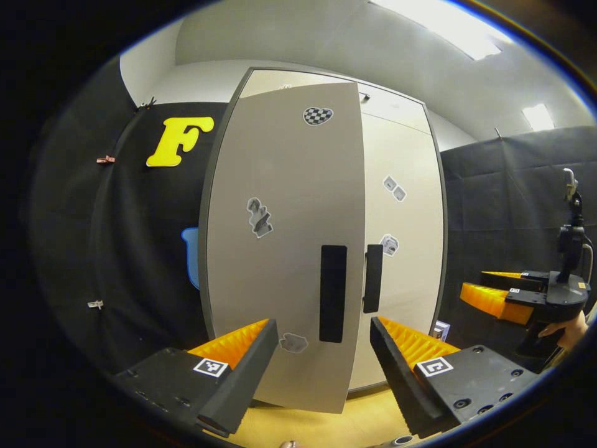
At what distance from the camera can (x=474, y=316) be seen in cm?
66.6

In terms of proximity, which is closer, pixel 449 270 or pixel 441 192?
pixel 441 192

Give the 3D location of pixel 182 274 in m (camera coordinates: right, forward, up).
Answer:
(-0.484, 0.697, -0.229)

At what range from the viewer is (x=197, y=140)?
75.5 centimetres

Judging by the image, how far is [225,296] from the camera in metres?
0.300

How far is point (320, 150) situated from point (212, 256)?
25.5cm

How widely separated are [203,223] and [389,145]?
1.398 ft

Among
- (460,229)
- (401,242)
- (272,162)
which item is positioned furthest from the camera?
(460,229)

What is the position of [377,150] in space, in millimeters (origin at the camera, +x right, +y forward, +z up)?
(166, 381, 184)

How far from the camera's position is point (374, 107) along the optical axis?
39.1cm

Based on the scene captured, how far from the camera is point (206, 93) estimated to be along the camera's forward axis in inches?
31.11

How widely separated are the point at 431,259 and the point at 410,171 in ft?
0.764

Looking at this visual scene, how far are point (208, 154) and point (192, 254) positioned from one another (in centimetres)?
48.2

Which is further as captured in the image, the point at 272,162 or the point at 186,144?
the point at 186,144

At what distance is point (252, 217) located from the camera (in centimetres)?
29.3

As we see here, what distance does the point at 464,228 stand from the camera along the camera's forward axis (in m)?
0.870

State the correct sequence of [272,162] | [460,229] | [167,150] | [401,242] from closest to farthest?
[272,162], [401,242], [167,150], [460,229]

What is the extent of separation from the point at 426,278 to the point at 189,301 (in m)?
0.852

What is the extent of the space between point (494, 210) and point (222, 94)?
1.683 meters

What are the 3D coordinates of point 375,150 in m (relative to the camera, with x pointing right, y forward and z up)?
(0.161, 0.380, 0.183)

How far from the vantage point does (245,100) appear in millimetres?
329

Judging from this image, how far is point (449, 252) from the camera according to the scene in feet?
3.076
